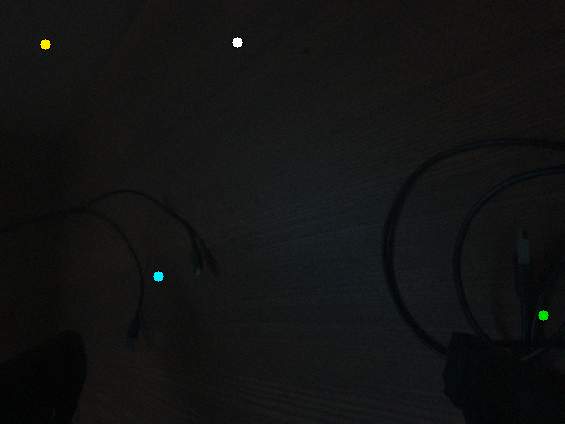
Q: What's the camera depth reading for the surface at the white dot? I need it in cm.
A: 37.4 cm
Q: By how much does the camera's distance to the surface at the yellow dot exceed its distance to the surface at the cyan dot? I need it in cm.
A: 14.7 cm
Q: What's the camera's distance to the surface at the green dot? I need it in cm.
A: 18.0 cm
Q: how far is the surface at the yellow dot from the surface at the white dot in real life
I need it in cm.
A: 44.9 cm
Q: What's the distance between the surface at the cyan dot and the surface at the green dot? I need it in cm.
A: 40.8 cm
